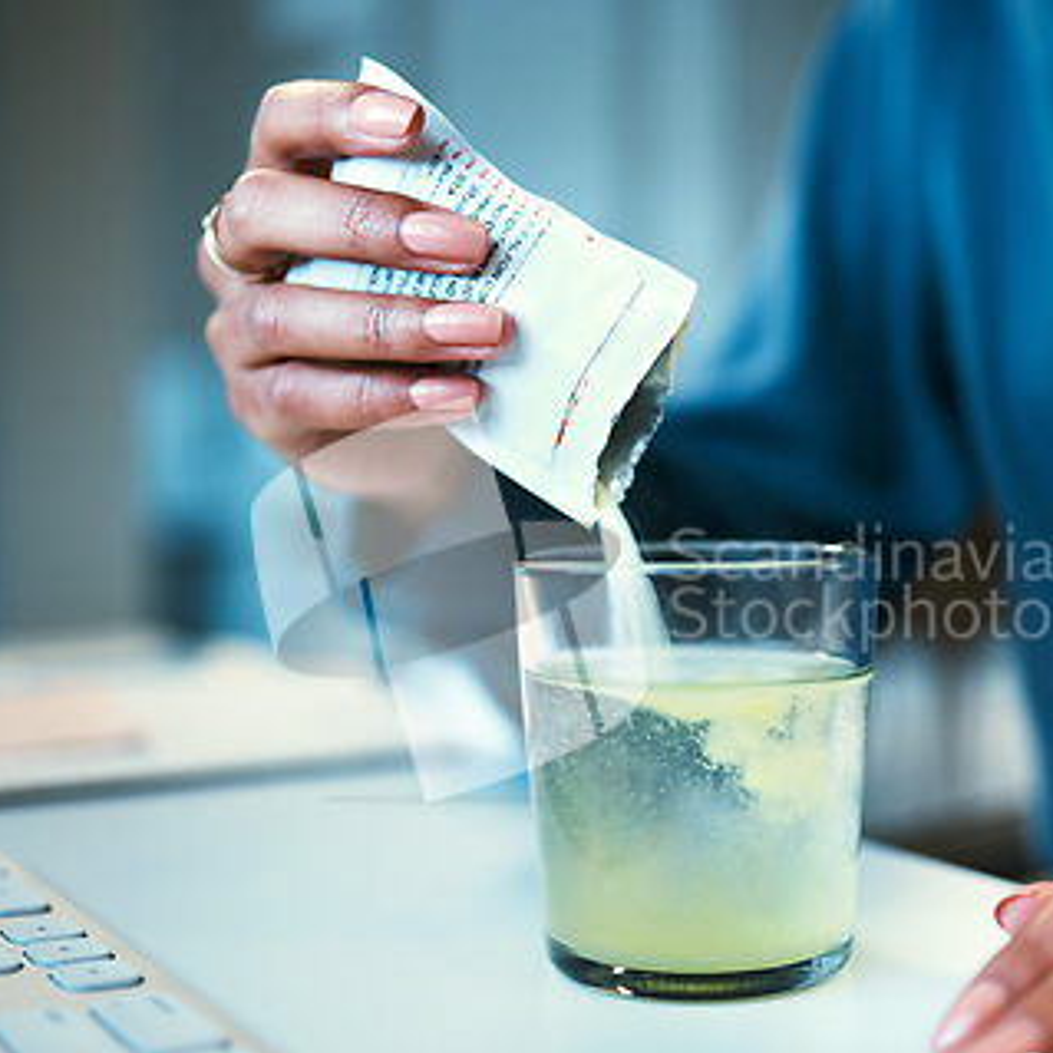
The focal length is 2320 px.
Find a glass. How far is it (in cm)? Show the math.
Position in the image: (698, 760)
Opposite edges: (698, 543), (698, 998)
Size in pixels = 998 - 543 = 455 px
Physical size ≈ 9.0 cm
Depth = focal length · physical size / size in pixels = 2320 · 9.0 / 455 = 45.9 cm
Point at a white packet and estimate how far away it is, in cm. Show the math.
Position in the image: (552, 308)
Opposite edges: (364, 61), (635, 467)
Size in pixels = √((635 - 364)² + (467 - 61)²) = 488 px
Physical size ≈ 10.1 cm
Depth = focal length · physical size / size in pixels = 2320 · 10.1 / 488 = 48.0 cm
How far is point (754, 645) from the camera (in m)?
0.47
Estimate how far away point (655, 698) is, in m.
0.45
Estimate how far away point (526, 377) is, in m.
0.49
